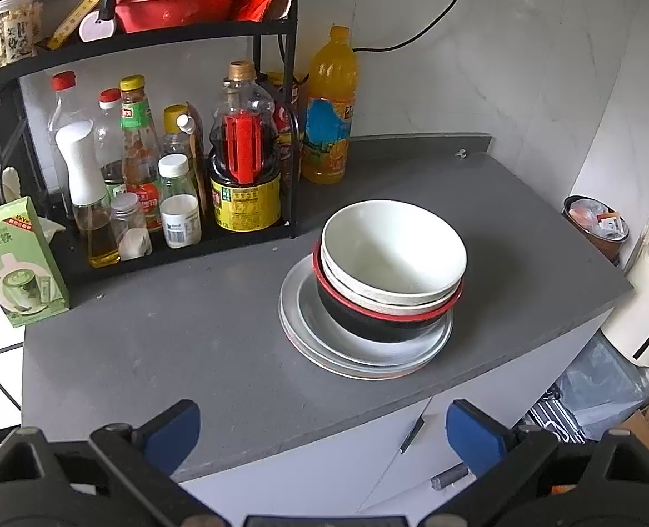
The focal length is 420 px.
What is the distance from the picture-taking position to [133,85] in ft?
1.421

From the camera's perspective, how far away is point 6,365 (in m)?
0.737

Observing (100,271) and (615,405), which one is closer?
(100,271)

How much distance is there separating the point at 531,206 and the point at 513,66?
34.8 cm

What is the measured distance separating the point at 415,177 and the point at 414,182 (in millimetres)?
20

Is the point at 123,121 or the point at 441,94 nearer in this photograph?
the point at 123,121

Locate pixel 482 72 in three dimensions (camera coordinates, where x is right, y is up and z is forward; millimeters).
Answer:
(345, 430, 798)

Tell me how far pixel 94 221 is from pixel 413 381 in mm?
442

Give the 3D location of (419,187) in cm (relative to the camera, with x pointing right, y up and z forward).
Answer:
(18.0, 14.7, 76.5)

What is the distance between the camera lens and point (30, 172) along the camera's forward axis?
20.47 inches

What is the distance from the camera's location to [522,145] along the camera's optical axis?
1010 millimetres

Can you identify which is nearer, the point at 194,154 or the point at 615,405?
the point at 194,154

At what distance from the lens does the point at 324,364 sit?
41.0 cm

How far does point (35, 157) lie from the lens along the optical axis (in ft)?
1.726

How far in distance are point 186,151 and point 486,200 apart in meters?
0.560

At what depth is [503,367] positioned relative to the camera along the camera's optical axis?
53.1 centimetres

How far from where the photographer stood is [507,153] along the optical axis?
3.303 ft

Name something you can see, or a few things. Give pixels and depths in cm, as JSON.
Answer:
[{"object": "green carton", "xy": [15, 264], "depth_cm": 38.5}, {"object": "grey counter", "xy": [196, 336], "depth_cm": 46.3}, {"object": "orange juice bottle", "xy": [329, 108], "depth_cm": 63.4}]
